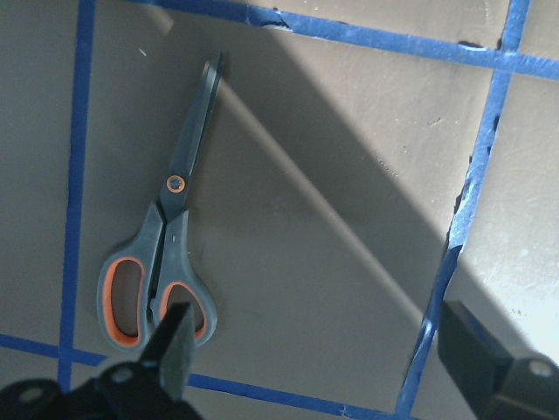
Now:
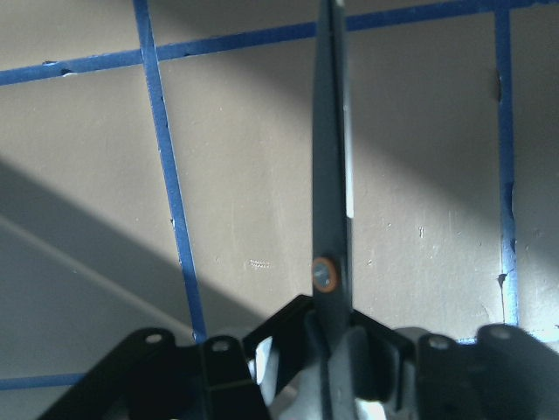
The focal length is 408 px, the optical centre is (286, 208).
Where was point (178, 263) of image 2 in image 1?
out of view
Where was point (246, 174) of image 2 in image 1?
out of view
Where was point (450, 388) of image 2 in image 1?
on the gripper
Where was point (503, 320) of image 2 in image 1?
[455, 120]
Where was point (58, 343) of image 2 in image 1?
out of view
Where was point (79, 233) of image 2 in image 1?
out of view
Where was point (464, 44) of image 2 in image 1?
out of view
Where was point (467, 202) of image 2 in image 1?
out of view
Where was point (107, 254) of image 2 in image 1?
out of view
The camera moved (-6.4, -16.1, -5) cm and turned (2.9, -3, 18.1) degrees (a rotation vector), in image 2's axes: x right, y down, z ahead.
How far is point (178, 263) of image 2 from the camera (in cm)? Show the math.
Match in image 1: out of view, so can't triangulate
Estimated depth ~ 31.7 cm
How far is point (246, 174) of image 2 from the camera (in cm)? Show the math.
Match in image 1: out of view, so can't triangulate
Estimated depth ~ 29.7 cm
